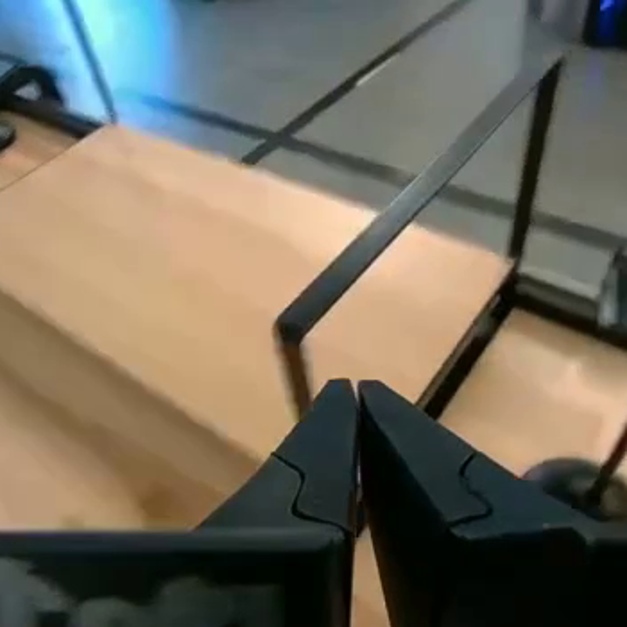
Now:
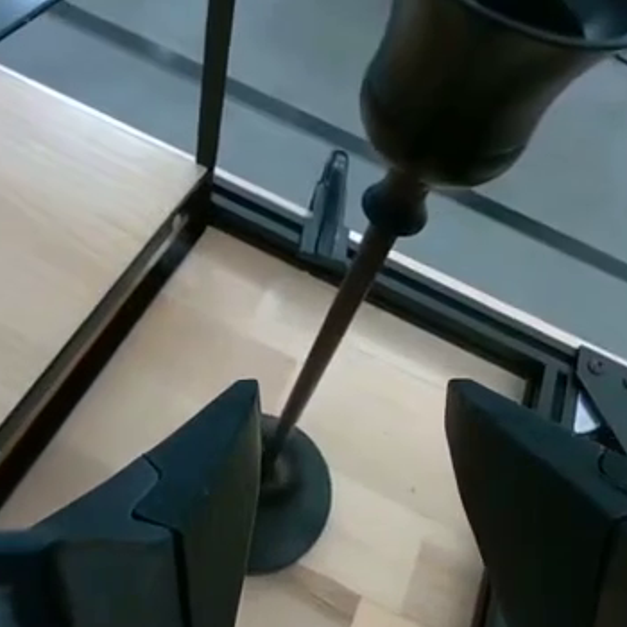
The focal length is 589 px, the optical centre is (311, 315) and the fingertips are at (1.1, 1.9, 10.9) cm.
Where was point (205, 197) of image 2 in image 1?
[512, 284]
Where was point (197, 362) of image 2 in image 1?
[520, 417]
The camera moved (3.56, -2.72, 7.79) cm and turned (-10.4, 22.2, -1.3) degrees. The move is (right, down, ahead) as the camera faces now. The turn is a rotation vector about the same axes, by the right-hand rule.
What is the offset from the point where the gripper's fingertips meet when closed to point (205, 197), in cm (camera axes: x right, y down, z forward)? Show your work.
In image 1: (512, 284)
Lens distortion: small
Corrected for the turn = (512, 284) rotated by (10.4, -22.2, 1.3) degrees = (280, 180)
Shift in x = 280 - 205 = 75 px
Pixels from centre = 280 - 311 = -31 px
Depth = (focal length * move right - pixels from centre * move ahead) / shift = (589 * 3.56 - (-31) * 7.79) / 75 = (2096.84 - (-241.49)) / 75 = 2338.33 / 75 = 31.2 cm
Right of the camera = (x - centre x) * depth / focal length = (205 - 311) * 31.2 / 589 = -5.6 cm
Down from the camera = (y - centre y) * depth / focal length = (197 - 315) * 31.2 / 589 = -6.3 cm
From the fingertips = (right, down, depth) - fingertips = (-5.6, -6.3, 31.2) - (1.1, 1.9, 10.9) = (-6.7, -8.2, 20.3) cm
Between the fingers? no
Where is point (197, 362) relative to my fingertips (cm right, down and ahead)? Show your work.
In image 1: (520, 417)
Lens distortion: small
Corrected for the turn = (520, 417) rotated by (10.4, -22.2, 1.3) degrees = (281, 307)
Shift in x = 281 - 197 = 84 px
Pixels from centre = 281 - 311 = -30 px
Depth = (focal length * move right - pixels from centre * move ahead) / shift = (589 * 3.56 - (-30) * 7.79) / 84 = (2096.84 - (-233.7)) / 84 = 2330.54 / 84 = 27.7 cm
Right of the camera = (x - centre x) * depth / focal length = (197 - 311) * 27.7 / 589 = -5.4 cm
Down from the camera = (y - centre y) * depth / focal length = (362 - 315) * 27.7 / 589 = 2.2 cm
From the fingertips = (right, down, depth) - fingertips = (-5.4, 2.2, 27.7) - (1.1, 1.9, 10.9) = (-6.5, 0.3, 16.8) cm
Between the fingers? no
